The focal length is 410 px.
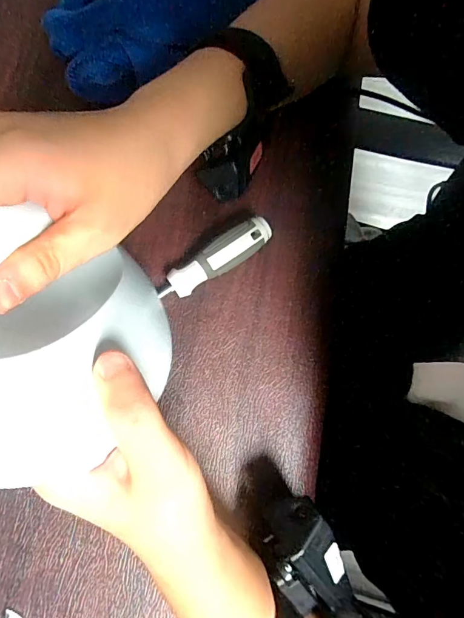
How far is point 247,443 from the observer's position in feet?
1.042

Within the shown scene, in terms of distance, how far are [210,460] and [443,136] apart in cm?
32.2

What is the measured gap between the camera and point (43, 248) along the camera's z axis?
0.151 meters

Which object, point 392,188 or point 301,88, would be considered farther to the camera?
point 392,188

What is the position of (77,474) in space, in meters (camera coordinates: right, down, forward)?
(-0.064, 0.066, 0.166)

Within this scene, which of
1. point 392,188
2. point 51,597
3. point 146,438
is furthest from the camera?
point 392,188

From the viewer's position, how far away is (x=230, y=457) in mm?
315

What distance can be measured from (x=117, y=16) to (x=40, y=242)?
0.858ft

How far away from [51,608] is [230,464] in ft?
0.511

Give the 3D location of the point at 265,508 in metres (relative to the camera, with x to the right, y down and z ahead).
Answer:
(0.021, 0.140, 0.310)

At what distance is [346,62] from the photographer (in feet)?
1.024

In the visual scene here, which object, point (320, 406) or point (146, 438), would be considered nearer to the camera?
point (146, 438)

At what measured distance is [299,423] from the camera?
323mm

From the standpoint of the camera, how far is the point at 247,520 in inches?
12.06

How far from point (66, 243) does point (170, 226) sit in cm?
18.0

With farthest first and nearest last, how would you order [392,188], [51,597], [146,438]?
[392,188] > [51,597] > [146,438]

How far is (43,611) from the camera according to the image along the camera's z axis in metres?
0.287

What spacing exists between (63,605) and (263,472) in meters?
0.165

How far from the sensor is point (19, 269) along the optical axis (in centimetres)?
14.4

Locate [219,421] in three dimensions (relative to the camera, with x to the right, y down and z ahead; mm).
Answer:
(-12, 83, 318)

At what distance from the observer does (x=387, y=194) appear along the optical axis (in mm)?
1231

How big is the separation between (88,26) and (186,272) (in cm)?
22.5

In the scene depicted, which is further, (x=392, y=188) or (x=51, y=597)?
(x=392, y=188)
